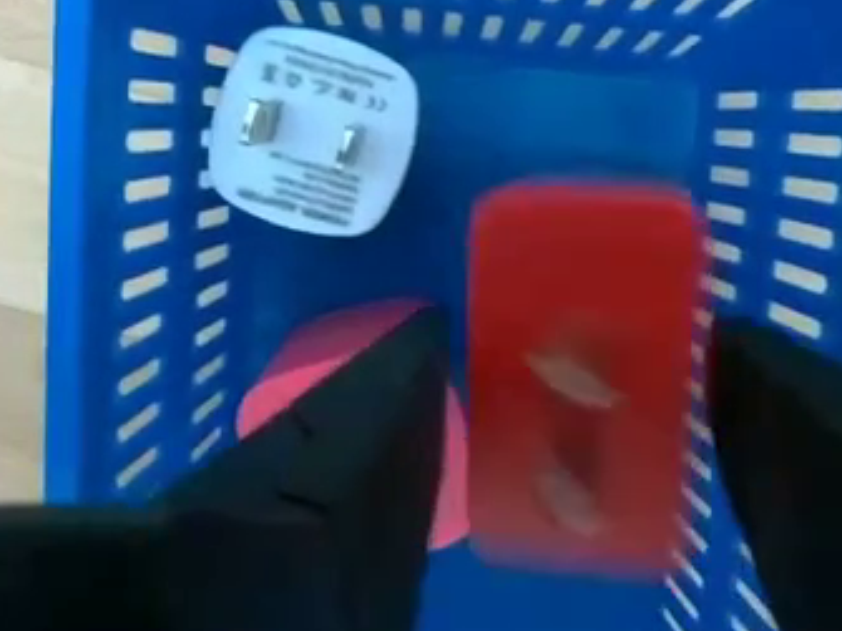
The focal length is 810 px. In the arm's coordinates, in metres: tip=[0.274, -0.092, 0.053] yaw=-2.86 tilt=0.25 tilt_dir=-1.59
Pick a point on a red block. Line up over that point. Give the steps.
Red block: at (584, 375)
Where the gripper would land: (570, 335)
Gap right in the picture ≈ 0.001 m
Gap up in the picture ≈ -0.003 m
Picture right, in the arm's axes = (cos(yaw), sin(yaw)) = (cos(-2.86), sin(-2.86)) = (-0.961, -0.278)
Picture up, in the arm's axes = (-sin(yaw), cos(yaw)) = (0.278, -0.961)
Move = gap right × picture right + gap up × picture up = 0.001 × (-0.961, -0.278) + (-0.003) × (0.278, -0.961) = (-0.002, 0.003) m
Target = tip + move = (0.274, -0.092) + (-0.002, 0.003) = (0.272, -0.089) m
Length of the move = √((-0.002)² + 0.003²) = 0.004 m
Already lined up (within 0.02 m)? 0.004 < 0.02, so yes
